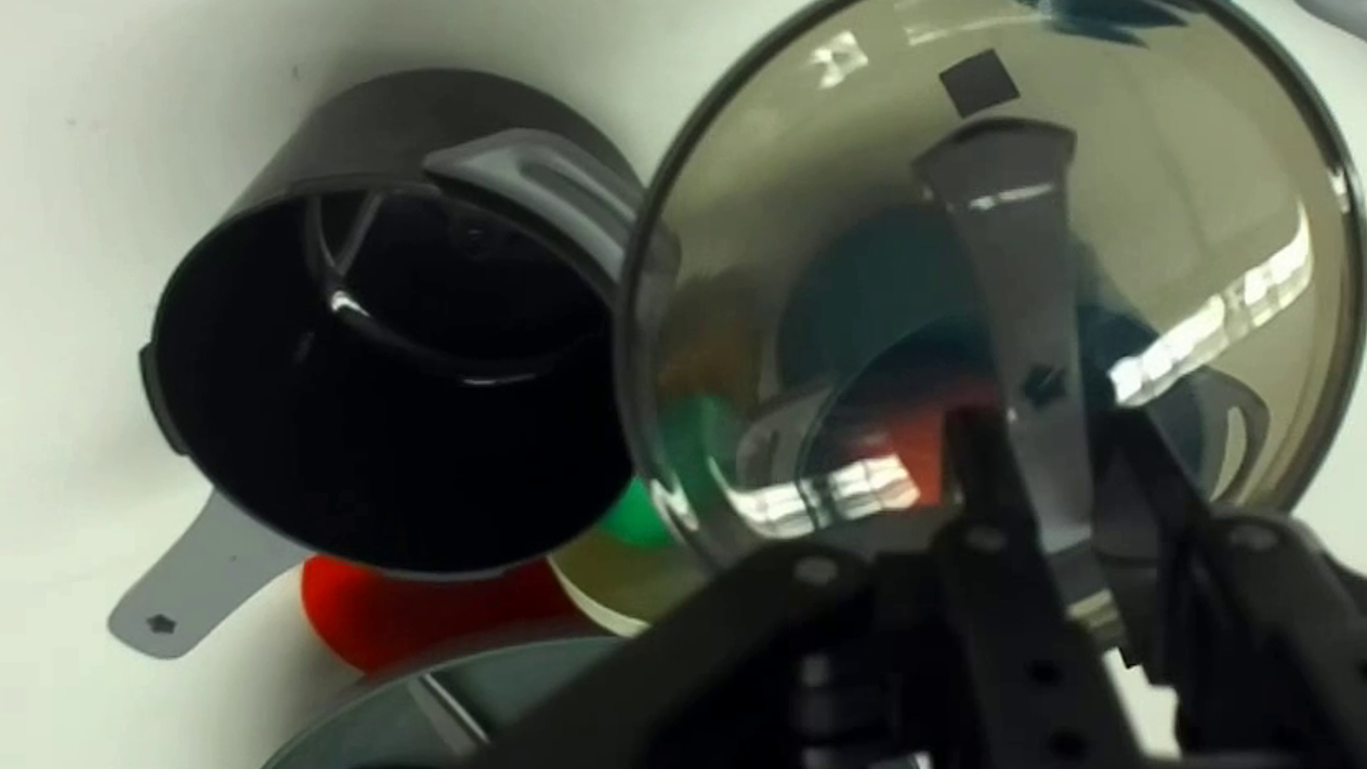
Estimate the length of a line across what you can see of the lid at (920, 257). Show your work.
Physical size ≈ 11.2 cm
Edge pixels: (639, 224), (1364, 310)
Size in the image = √((1364 - 639)² + (310 - 224)²) = 730 px
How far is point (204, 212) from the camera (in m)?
0.34
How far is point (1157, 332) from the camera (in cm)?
17.7
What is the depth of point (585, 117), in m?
0.33
